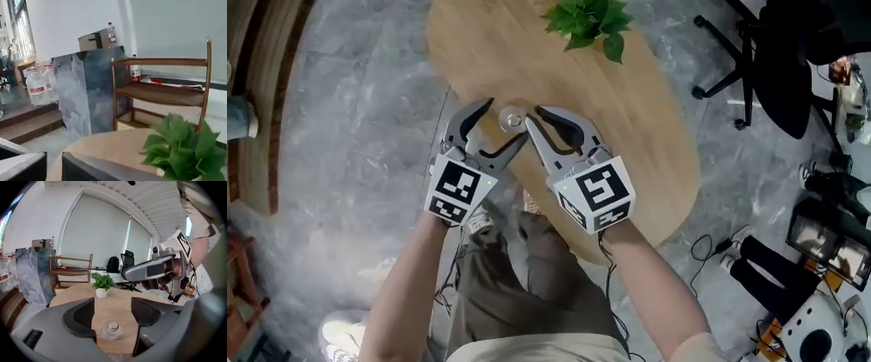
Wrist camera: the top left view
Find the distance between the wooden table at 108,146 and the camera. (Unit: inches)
Approx. 20 in.
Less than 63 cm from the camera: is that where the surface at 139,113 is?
No.
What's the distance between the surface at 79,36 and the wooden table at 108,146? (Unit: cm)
Approx. 158 cm.
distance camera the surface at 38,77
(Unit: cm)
Approx. 156 cm.
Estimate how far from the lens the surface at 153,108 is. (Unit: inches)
Approx. 54 in.
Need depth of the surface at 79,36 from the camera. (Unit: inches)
Approx. 66 in.
